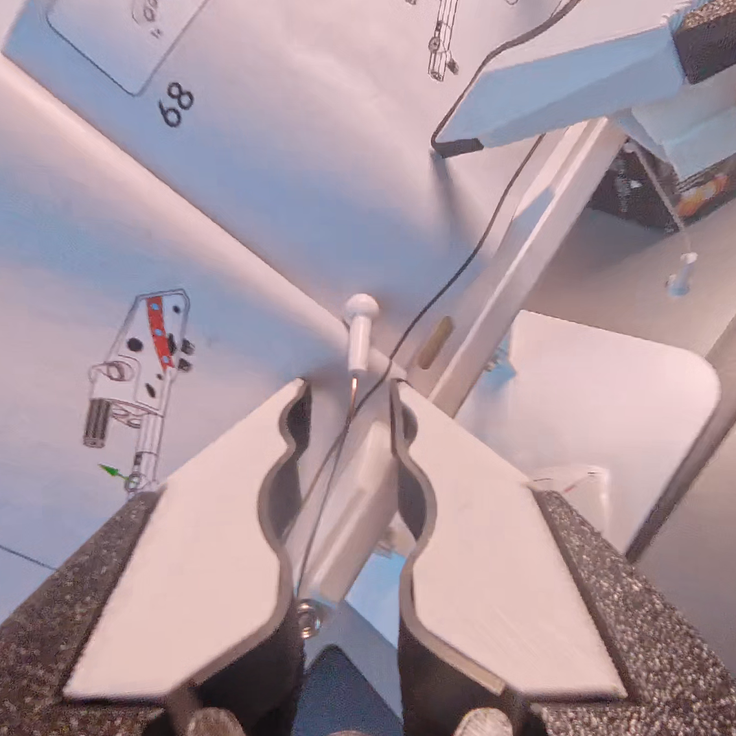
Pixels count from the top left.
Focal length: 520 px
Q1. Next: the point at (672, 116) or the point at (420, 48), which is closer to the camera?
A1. point at (672, 116)

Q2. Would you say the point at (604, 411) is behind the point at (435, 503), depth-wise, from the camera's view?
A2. Yes

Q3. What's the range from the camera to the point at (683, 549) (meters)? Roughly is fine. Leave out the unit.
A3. 0.24

